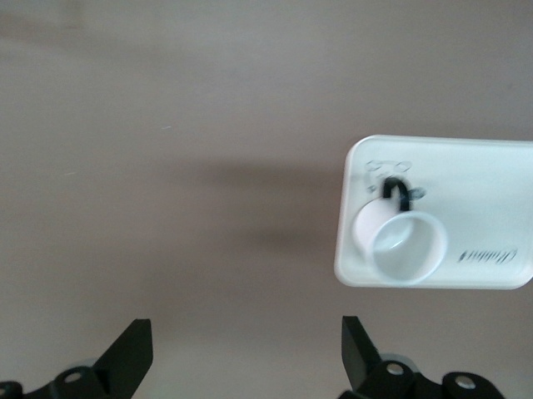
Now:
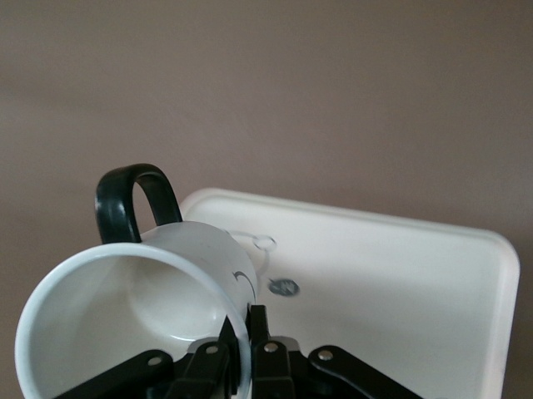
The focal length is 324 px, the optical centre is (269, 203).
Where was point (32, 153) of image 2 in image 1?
[235, 123]
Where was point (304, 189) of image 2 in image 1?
[430, 126]
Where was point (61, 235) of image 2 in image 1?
[264, 178]
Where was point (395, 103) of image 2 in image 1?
[497, 53]
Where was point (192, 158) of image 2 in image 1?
[352, 112]
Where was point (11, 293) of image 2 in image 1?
[236, 220]
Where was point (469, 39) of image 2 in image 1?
out of view
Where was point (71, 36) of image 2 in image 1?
[250, 25]
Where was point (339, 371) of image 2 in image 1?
on the gripper
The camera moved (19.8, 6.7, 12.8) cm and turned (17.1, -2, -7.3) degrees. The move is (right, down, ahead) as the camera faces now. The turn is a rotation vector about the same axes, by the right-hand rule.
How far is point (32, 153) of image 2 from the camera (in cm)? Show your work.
Same point in image 1: (235, 123)
Lens distortion: small
Corrected for the turn = (235, 123) rotated by (-17.1, 2, 7.3) degrees = (251, 218)
Disparity in x = 251 − 32 = 219 px
Pixels from centre = 251 − 269 = -18 px
Depth = (focal length × move right − pixels from centre × move ahead) ÷ disparity = (324 × 19.8 − (-18) × 12.8) ÷ 219 = (6415.2 − (-230.4)) ÷ 219 = 6645.6 ÷ 219 = 30.3 cm
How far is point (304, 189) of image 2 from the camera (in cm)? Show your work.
Same point in image 1: (430, 126)
Lens distortion: small
Corrected for the turn = (430, 126) rotated by (-17.1, 2, 7.3) degrees = (444, 245)
Disparity in x = 444 − 304 = 140 px
Pixels from centre = 444 − 269 = 175 px
Depth = (focal length × move right − pixels from centre × move ahead) ÷ disparity = (324 × 19.8 − 175 × 12.8) ÷ 140 = (6415.2 − 2240) ÷ 140 = 4175.2 ÷ 140 = 29.8 cm
